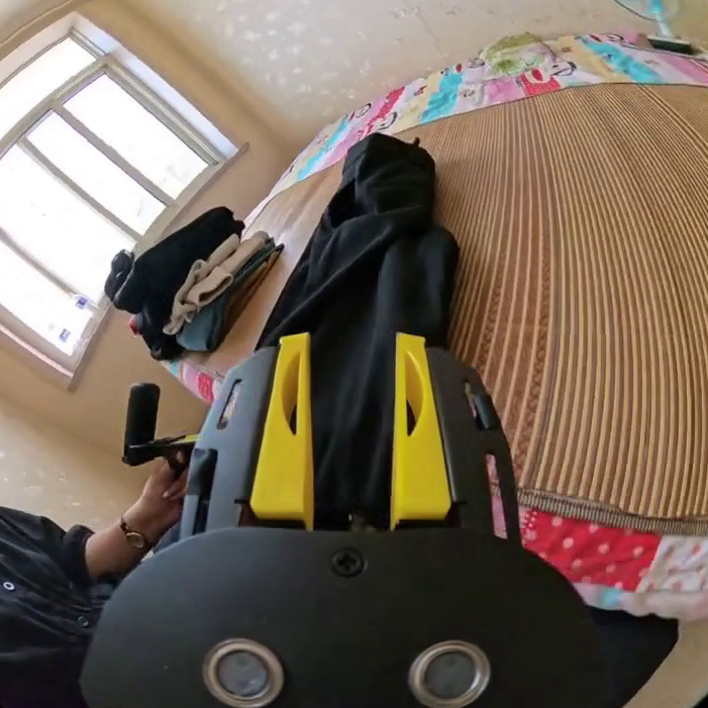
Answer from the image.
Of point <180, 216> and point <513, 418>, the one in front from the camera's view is point <513, 418>.
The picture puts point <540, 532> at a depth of 15.2 cm.
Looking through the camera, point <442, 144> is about 50.4 cm away.
